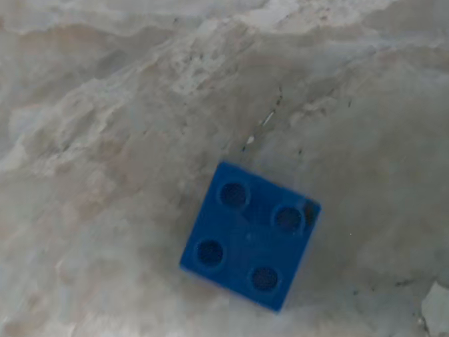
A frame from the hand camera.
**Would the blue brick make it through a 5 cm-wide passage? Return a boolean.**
true

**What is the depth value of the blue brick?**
13.0 cm

